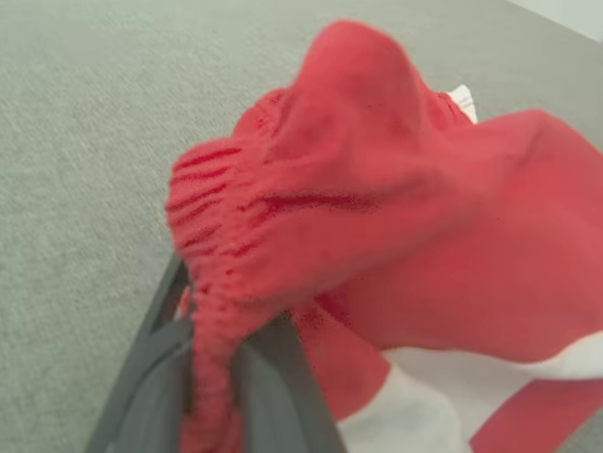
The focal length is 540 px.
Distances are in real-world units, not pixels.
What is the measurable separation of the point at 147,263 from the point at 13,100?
0.119 m

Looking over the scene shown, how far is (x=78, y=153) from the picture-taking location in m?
0.218

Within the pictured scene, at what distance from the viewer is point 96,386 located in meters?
0.154

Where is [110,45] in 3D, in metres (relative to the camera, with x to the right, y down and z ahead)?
(-0.112, -0.107, 0.301)

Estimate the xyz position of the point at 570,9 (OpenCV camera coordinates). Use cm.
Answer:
(54.4, -44.5, 117.9)

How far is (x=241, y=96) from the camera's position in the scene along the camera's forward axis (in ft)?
0.944

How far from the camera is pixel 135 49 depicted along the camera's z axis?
30.5 cm

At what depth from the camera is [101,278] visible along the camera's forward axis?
178 mm

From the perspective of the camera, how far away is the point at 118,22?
0.337 m

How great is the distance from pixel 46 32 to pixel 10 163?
5.44 inches

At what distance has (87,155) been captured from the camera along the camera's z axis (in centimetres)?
21.8

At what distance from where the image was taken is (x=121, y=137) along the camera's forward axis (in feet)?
0.769

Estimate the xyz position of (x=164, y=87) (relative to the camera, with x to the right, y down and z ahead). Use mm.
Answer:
(-72, -73, 276)

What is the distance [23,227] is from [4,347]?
49 mm

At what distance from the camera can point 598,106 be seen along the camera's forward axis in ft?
1.364

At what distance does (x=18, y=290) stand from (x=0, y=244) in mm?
21

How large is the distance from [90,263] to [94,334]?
0.093ft
